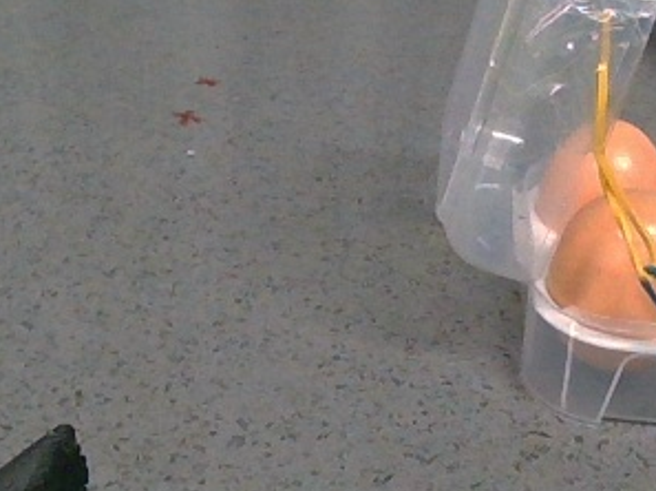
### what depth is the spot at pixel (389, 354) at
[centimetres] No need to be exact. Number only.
27

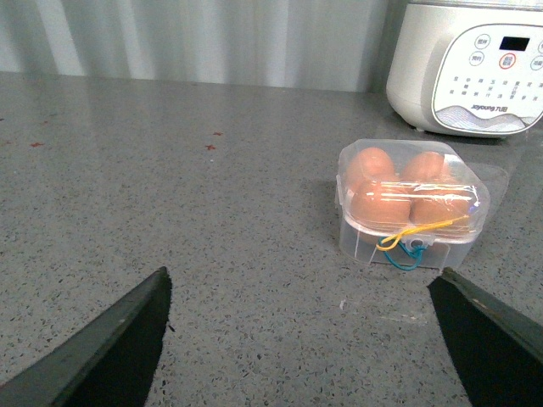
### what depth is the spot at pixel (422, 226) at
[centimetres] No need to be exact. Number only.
23

